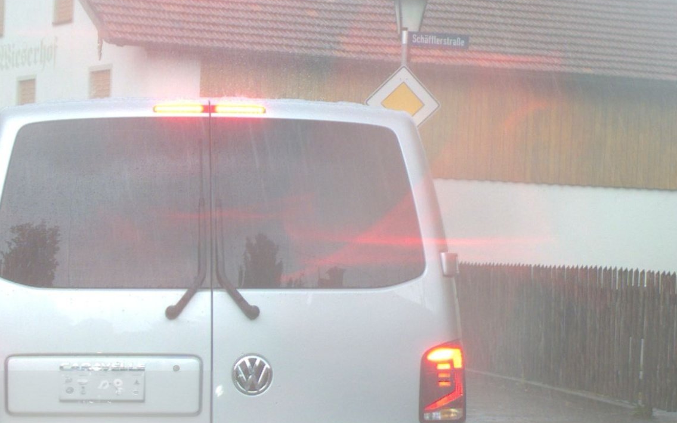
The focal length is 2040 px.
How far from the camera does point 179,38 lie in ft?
124

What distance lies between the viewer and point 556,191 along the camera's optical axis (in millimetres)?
41354

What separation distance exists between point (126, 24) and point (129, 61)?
6.78ft

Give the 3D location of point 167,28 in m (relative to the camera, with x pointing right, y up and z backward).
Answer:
(-3.14, 3.34, -37.72)

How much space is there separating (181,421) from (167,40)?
102ft

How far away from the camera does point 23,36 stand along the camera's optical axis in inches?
1751

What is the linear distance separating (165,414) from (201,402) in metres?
0.14

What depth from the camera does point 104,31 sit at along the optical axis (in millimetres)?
40567

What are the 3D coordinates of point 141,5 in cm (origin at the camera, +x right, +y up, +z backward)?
(-370, 384, -3833)

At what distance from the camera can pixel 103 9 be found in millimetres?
40805

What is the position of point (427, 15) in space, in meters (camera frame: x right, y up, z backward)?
(1.79, 3.91, -41.23)

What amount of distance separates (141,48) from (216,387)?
108 feet

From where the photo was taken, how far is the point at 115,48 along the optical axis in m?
40.1

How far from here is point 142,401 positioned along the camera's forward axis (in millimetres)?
6649

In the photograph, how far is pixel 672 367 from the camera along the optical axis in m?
15.0

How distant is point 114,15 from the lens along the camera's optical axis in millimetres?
37809
